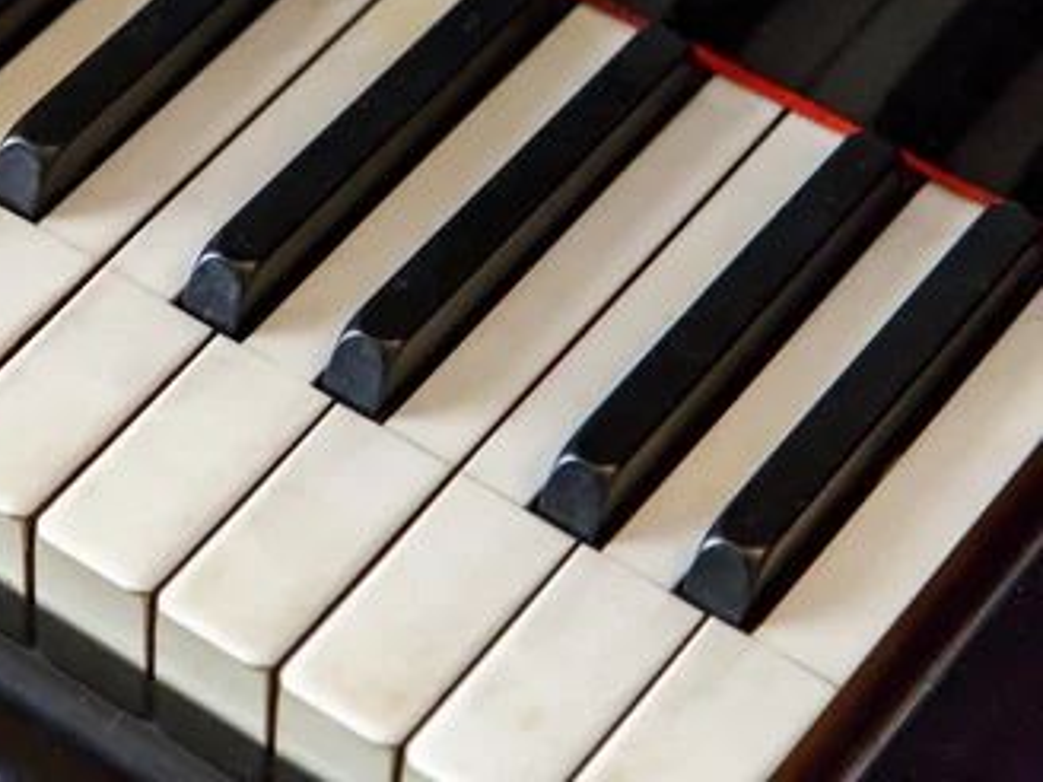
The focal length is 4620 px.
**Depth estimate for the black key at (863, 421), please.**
26.9 in

